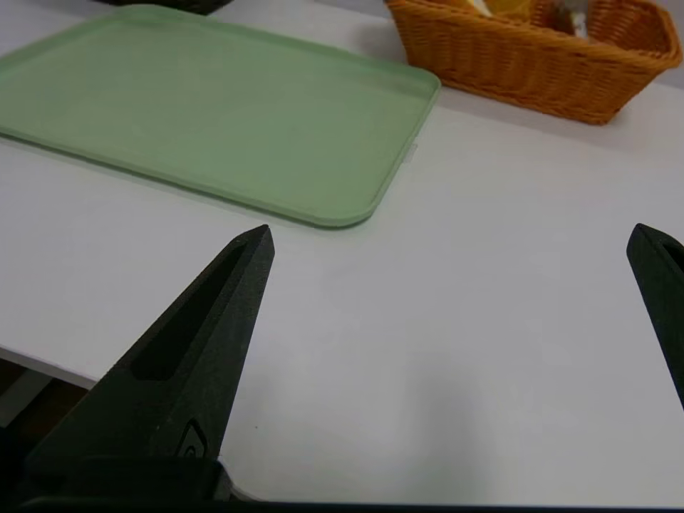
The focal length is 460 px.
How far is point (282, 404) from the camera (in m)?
0.237
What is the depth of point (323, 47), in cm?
51.3
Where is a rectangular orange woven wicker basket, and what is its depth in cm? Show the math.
Pixel: (571, 77)
Edge pixels: (409, 62), (680, 62)
Apparent size = 680 - 409 = 271 px
Physical size ≈ 26.0 cm
Depth = focal length · physical size / apparent size = 460 · 26.0 / 271 = 44.1 cm
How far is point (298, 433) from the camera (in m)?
0.227
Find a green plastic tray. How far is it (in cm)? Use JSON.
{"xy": [229, 109], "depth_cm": 41.9}
